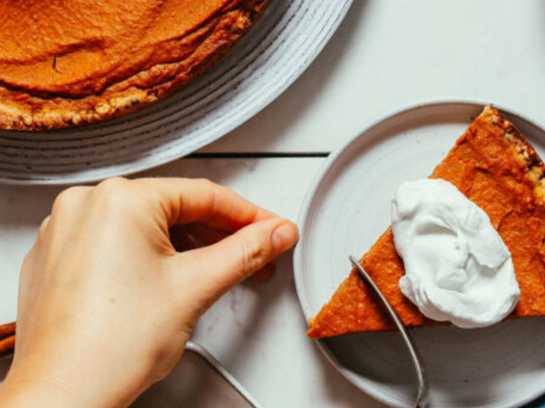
| width (the dollop of whipped cream at (452, 256)) (centimeters) | 5 |
| depth to the dollop of whipped cream at (452, 256) (centimeters) | 47 |
| the dollop of whipped cream at (452, 256) estimated length (centimeters) | 7 |
